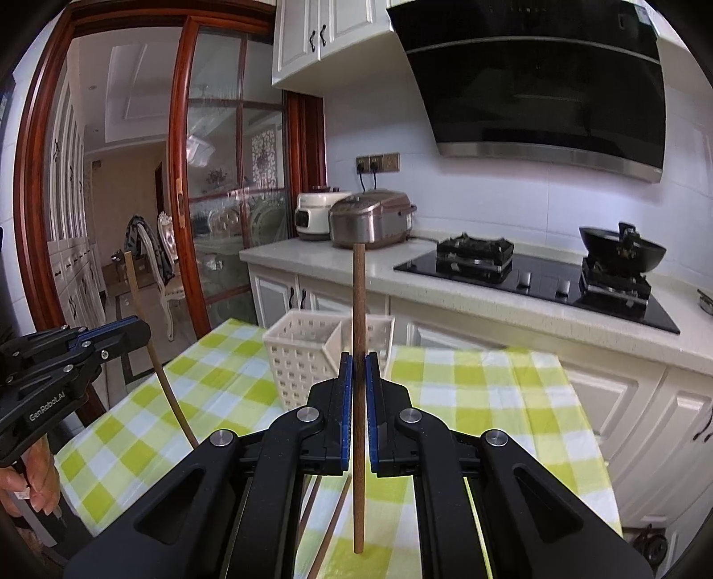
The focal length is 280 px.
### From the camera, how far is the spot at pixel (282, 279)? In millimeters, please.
1015 millimeters

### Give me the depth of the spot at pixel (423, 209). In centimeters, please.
117.6 centimeters

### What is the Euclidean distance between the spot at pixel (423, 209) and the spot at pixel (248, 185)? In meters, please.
0.893 meters

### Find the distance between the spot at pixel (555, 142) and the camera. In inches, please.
24.8 inches

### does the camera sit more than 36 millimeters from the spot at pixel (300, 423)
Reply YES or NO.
YES

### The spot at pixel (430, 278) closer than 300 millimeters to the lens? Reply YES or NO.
NO

